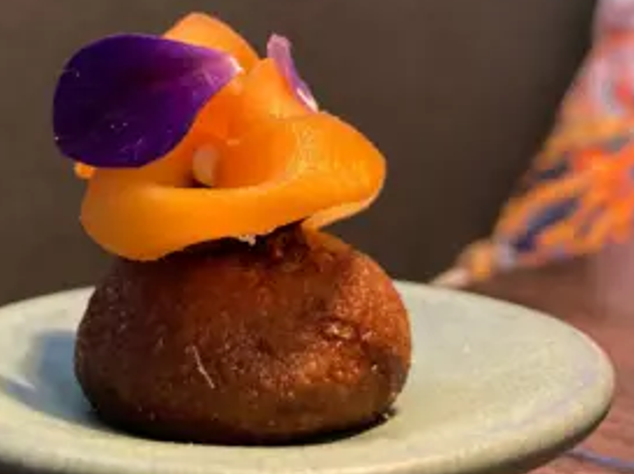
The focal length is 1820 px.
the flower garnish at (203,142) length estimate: 4.6 centimeters
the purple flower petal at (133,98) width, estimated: 1.8 centimeters
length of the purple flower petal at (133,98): 2.7 centimeters
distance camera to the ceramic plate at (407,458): 22.6 centimeters
